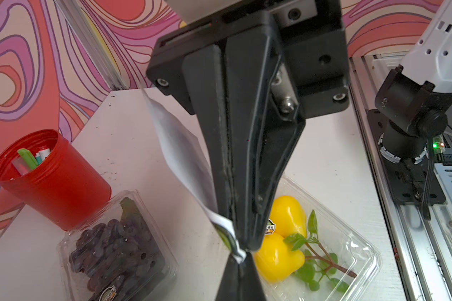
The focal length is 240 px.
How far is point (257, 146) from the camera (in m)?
0.099
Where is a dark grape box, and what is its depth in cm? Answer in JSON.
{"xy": [119, 263], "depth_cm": 32.4}
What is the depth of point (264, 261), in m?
0.306
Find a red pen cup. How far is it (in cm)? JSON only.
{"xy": [64, 188], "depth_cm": 40.4}
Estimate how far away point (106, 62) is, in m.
0.781
